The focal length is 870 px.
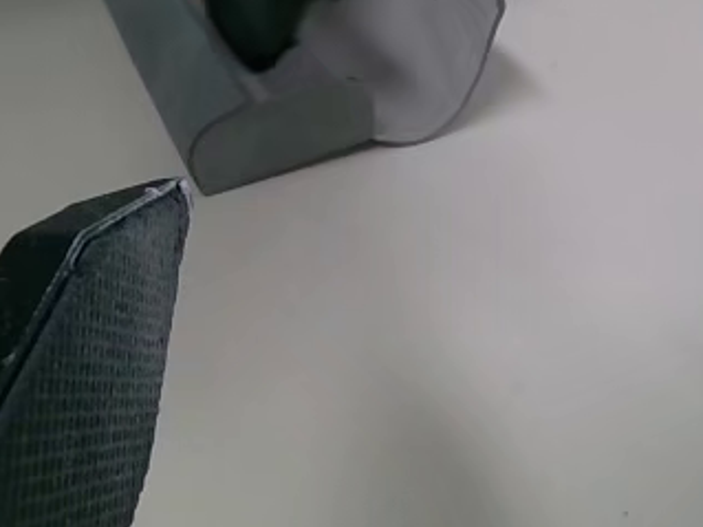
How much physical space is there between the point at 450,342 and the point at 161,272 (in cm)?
13.1

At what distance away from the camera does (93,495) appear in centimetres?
7.6

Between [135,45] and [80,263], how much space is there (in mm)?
221

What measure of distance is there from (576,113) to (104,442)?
23.6 cm

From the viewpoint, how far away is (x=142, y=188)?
9.3 cm

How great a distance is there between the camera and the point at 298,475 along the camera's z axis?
189 mm

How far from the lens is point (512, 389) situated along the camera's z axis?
0.21 m

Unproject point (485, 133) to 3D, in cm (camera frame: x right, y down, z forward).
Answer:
(4.3, -4.2, 27.4)

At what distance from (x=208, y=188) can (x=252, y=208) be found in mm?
14

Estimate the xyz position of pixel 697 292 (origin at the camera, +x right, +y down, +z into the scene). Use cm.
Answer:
(9.3, 0.8, 23.1)

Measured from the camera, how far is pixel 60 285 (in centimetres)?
7.2

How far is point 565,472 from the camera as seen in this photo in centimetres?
19.2

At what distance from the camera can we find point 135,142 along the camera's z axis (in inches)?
10.24

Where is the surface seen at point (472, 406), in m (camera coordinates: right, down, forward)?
(0.028, 0.032, 0.203)

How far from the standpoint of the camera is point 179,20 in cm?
26.7

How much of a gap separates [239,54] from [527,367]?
0.12 meters

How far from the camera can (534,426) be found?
0.20 meters
